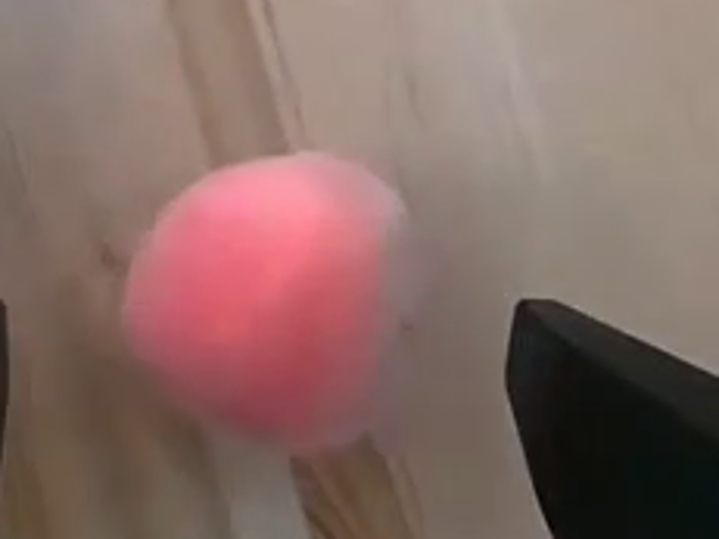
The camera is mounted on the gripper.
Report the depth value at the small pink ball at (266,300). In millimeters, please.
Looks like 102 millimeters.
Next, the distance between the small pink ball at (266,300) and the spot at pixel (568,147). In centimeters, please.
Close to 5.3 centimeters.
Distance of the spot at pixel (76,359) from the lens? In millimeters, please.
The depth is 117 millimeters.
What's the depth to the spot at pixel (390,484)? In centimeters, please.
It's roughly 12.9 centimeters from the lens.
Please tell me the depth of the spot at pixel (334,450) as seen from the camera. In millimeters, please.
Looks like 127 millimeters.
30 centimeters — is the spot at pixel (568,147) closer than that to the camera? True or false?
true
